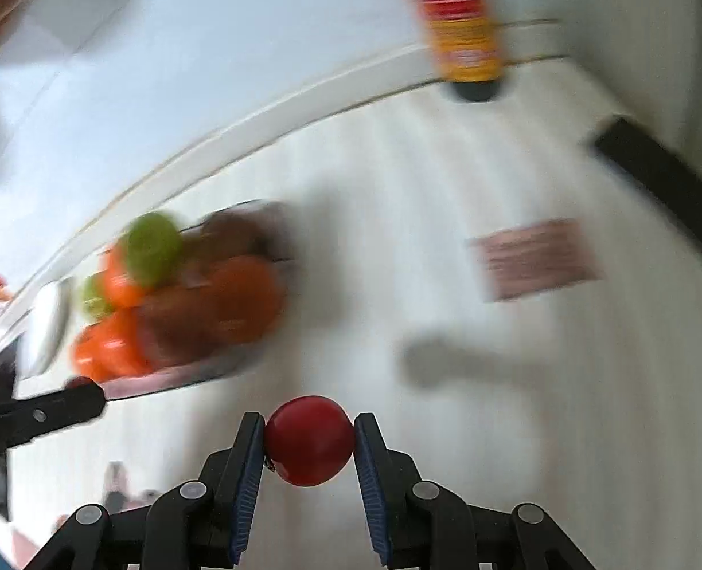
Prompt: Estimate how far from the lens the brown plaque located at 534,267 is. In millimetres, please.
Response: 205 millimetres

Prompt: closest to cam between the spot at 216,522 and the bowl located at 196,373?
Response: the spot at 216,522

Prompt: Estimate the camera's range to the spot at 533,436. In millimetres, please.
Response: 164 millimetres

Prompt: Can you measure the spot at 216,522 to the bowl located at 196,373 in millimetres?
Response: 198 millimetres

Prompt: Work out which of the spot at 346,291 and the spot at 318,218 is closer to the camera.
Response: the spot at 346,291

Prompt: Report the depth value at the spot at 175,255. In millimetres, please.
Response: 226 millimetres

